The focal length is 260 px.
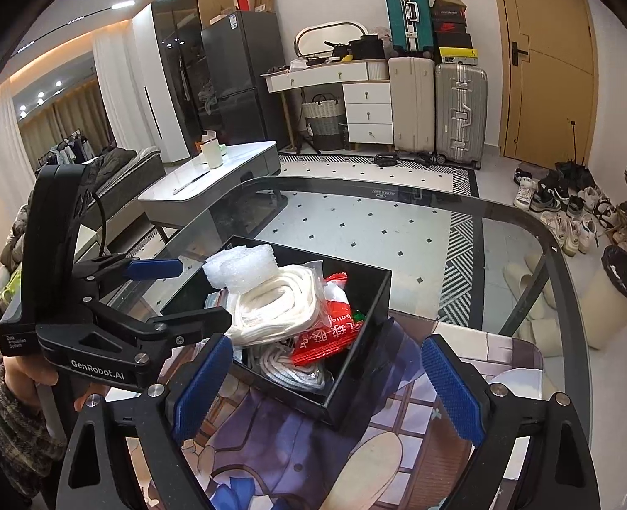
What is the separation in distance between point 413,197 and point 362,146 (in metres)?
1.62

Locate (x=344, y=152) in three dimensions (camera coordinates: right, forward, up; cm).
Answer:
(23.8, 190.1, 81.8)

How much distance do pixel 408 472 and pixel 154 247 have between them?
161.5 centimetres

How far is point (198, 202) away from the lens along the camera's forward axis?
884 mm

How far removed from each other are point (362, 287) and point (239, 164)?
967 millimetres

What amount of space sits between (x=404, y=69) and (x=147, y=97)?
3.02 meters

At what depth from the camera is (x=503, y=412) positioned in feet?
0.16

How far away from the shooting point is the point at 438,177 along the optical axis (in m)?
1.38

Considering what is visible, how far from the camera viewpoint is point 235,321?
17.0 centimetres

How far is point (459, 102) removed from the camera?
3.892ft

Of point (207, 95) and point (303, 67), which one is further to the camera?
point (207, 95)

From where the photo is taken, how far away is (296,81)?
160.4 centimetres

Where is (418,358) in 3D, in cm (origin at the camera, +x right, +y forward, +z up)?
(9.6, 20.5, -9.4)

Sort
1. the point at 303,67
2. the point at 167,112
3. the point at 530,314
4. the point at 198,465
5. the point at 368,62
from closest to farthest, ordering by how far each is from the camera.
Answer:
the point at 198,465
the point at 530,314
the point at 368,62
the point at 303,67
the point at 167,112

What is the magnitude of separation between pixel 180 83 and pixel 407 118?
2335mm

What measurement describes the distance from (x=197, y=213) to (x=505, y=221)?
0.97m

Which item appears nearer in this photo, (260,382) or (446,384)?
(446,384)

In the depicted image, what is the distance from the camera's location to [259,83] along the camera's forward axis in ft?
5.68

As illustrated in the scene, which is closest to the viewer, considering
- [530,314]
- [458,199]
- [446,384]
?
[446,384]

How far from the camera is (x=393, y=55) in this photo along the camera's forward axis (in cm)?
125.3

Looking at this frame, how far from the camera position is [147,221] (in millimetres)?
1612

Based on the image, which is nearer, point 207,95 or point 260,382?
point 260,382

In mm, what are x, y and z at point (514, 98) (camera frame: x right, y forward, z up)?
(1530, 1229, 1268)
